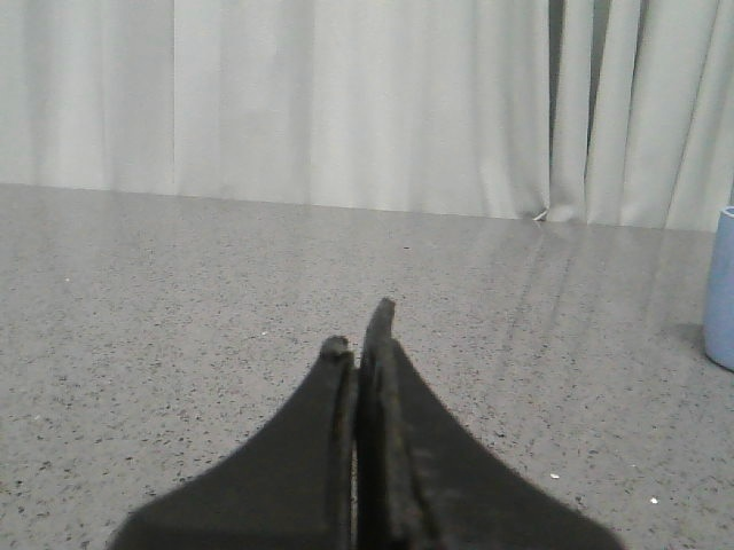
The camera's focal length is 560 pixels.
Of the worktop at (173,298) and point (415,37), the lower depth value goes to the worktop at (173,298).
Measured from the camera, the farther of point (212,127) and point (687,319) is point (212,127).
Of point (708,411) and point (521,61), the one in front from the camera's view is point (708,411).
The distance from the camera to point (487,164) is 78.4 centimeters.
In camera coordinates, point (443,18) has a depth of 72.2 centimeters.
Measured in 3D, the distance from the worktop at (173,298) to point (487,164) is 49.5 centimeters.
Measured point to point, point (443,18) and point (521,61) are 11.5 centimeters apart.
